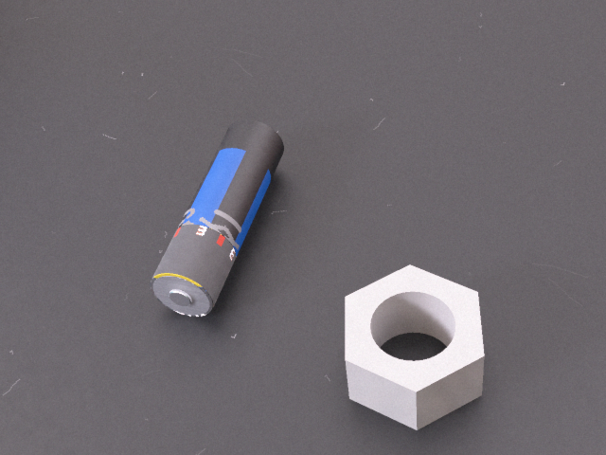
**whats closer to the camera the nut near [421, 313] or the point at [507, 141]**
the nut near [421, 313]

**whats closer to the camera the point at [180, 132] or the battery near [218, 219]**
the battery near [218, 219]

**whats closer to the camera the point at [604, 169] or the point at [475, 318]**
the point at [475, 318]

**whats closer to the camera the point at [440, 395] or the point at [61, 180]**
the point at [440, 395]

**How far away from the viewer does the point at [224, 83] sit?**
41.6 centimeters

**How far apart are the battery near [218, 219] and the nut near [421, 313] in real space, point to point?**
7.1 centimeters

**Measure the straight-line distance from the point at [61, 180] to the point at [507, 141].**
16.0 centimeters

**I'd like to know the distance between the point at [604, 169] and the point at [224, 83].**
14.5 centimeters

